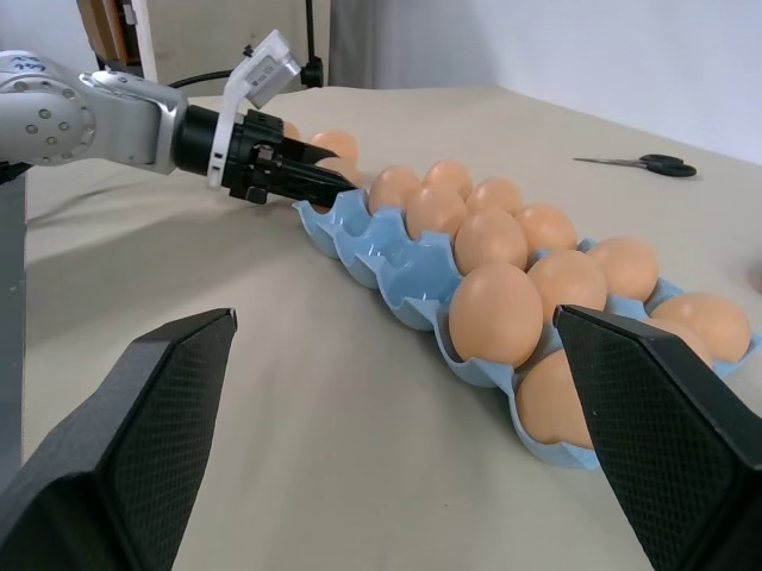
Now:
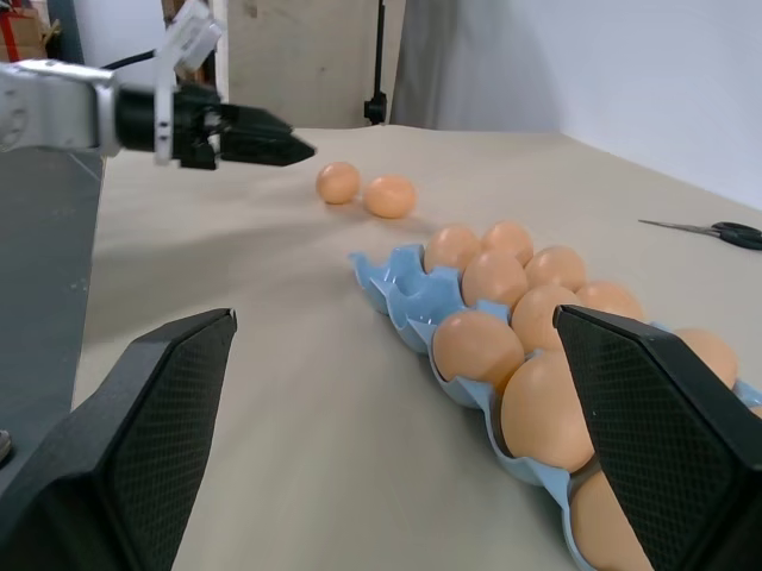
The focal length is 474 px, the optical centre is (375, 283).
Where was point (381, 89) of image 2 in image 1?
[316, 54]
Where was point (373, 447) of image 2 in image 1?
[332, 373]
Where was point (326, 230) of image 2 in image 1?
hidden
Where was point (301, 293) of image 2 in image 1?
[251, 245]
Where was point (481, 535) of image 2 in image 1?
[439, 434]
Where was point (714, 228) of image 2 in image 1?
[642, 161]
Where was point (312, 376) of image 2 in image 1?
[268, 317]
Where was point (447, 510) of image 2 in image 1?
[406, 417]
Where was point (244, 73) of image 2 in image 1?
[170, 43]
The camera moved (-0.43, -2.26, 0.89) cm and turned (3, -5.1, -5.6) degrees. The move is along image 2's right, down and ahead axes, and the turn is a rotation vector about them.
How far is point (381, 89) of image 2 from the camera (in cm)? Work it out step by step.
Same point in image 1: (316, 54)
Lens distortion: small
Corrected for the turn = (316, 54) rotated by (-3, 5.1, 5.6) degrees = (380, 82)
Disparity in y = 82 - 89 = -7 px, too small to triangulate
Depth by eye ~ 122.2 cm
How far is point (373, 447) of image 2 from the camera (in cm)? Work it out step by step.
Same point in image 1: (332, 373)
Lens distortion: small
Corrected for the turn = (332, 373) rotated by (-3, 5.1, 5.6) degrees = (364, 396)
Disparity in y = 396 - 447 = -51 px
Pixels from centre = 396 - 283 = 113 px
Depth = (focal length * move down - pixels from centre * move ahead) / disparity = (474 * (-2.26) - 113 * 0.89) / (-51) = (-1071.24 - 100.57) / (-51) = -1171.81 / (-51) = 23.0 cm
